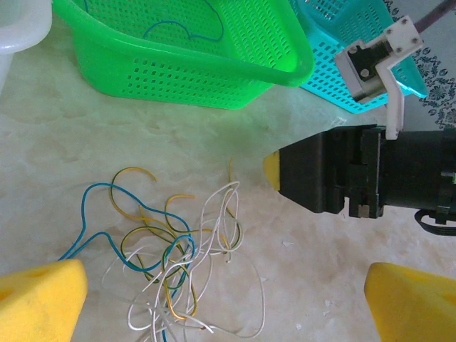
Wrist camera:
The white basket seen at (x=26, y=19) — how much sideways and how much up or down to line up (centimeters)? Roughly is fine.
11cm to the left and 8cm up.
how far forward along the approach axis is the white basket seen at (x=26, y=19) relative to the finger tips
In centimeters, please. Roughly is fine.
10cm along the approach axis.
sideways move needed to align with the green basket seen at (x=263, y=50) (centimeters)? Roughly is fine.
Roughly 5cm to the right for the green basket seen at (x=263, y=50).
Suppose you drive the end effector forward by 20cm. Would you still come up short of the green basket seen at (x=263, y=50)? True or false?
True
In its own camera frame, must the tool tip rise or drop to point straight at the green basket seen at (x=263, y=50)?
The gripper should go up.
